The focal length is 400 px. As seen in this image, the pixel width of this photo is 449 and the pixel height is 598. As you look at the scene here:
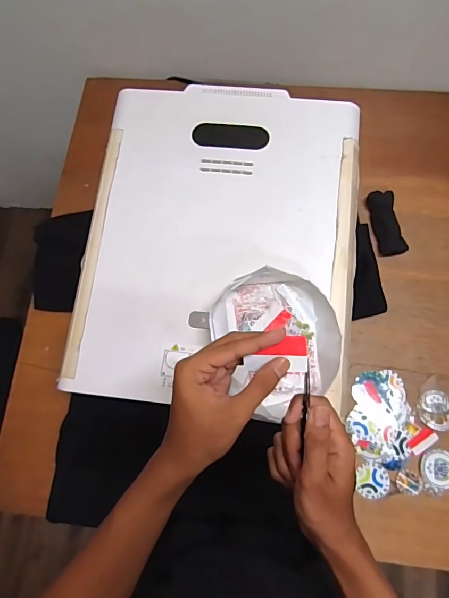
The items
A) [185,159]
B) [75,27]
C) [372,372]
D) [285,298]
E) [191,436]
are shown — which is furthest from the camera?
[75,27]

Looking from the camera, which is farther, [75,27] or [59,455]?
[75,27]

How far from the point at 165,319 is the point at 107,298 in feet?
0.30

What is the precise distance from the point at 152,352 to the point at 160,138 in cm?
34.1

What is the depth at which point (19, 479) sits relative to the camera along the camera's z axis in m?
0.67

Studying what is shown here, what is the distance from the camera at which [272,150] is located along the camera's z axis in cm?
62.5

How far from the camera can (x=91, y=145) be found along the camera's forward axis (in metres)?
0.86

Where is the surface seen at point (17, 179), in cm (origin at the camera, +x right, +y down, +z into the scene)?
(-98.2, -56.8, 187.4)

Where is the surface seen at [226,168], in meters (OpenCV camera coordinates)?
(0.004, -0.208, 0.626)

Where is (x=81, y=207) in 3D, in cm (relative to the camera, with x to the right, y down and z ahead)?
(-30.0, -19.2, 82.7)

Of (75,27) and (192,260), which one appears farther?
(75,27)

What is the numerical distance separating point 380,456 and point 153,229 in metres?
0.53

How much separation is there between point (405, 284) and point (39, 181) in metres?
1.82

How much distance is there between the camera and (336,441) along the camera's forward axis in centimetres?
35.9

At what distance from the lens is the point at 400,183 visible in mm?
769

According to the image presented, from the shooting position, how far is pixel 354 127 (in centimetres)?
62.9

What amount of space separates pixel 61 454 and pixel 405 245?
2.349ft

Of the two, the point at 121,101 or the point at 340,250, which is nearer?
the point at 340,250

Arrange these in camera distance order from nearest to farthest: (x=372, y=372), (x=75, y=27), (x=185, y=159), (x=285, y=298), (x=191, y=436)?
(x=191, y=436)
(x=285, y=298)
(x=185, y=159)
(x=372, y=372)
(x=75, y=27)

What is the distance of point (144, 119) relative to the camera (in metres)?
0.65

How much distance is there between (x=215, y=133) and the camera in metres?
0.64

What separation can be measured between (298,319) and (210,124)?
35.0 centimetres

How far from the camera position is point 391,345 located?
27.87 inches
